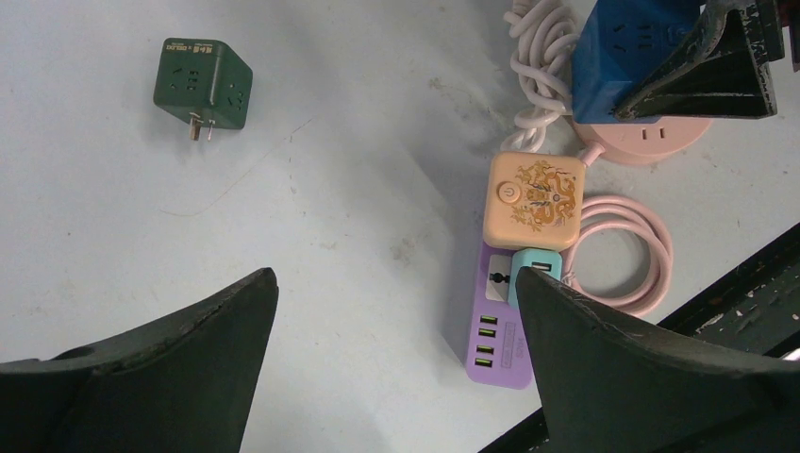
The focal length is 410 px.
Assuming camera axes x right, y down, z forward, what's the position vector of the purple power strip with respect to the gripper fingertips, in cm? -> (7.2, 7.7, 14.5)
What move, in cm along the camera axes (x right, y down, z forward), would bring the gripper's fingertips exactly to the beige cube plug? -> (8.4, -4.6, 9.8)
